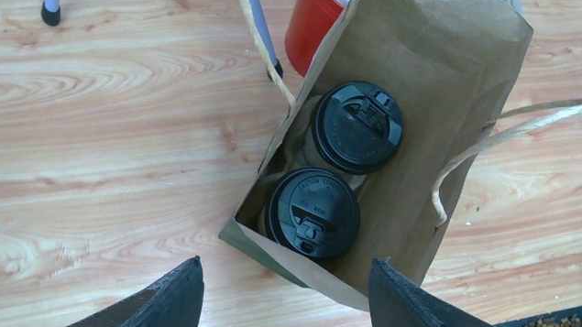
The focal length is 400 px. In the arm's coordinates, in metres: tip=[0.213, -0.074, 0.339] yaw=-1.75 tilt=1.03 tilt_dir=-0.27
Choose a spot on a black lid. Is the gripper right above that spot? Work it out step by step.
Black lid: pixel (312, 212)
Spot straight below the gripper: (244, 271)
Error right in the picture ≈ 0.053 m
Error up in the picture ≈ 0.052 m
Picture right, in the arm's axes = (cos(yaw), sin(yaw)) = (cos(-1.75), sin(-1.75)) = (-0.178, -0.984)
Picture up, in the arm's axes = (-sin(yaw), cos(yaw)) = (0.984, -0.178)
Move = error right × picture right + error up × picture up = 0.053 × (-0.178, -0.984) + 0.052 × (0.984, -0.178) = (0.042, -0.061) m
Goal = tip + move = (0.213, -0.074) + (0.042, -0.061) = (0.255, -0.135) m
Length of the move = √(0.042² + (-0.061)²) = 0.074 m
Lined up (within 0.02 m)? 0.074 ≥ 0.02, so no
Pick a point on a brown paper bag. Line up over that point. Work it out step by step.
Brown paper bag: pixel (437, 48)
Spot straight below the gripper: (244, 271)
Error right in the picture ≈ 0.136 m
Error up in the picture ≈ 0.175 m
Picture right, in the arm's axes = (cos(yaw), sin(yaw)) = (cos(-1.75), sin(-1.75)) = (-0.178, -0.984)
Picture up, in the arm's axes = (-sin(yaw), cos(yaw)) = (0.984, -0.178)
Move = error right × picture right + error up × picture up = 0.136 × (-0.178, -0.984) + 0.175 × (0.984, -0.178) = (0.148, -0.165) m
Goal = tip + move = (0.213, -0.074) + (0.148, -0.165) = (0.361, -0.239) m
Length of the move = √(0.148² + (-0.165)²) = 0.222 m
Lined up before the move (within 0.02 m)? 0.222 ≥ 0.02, so no
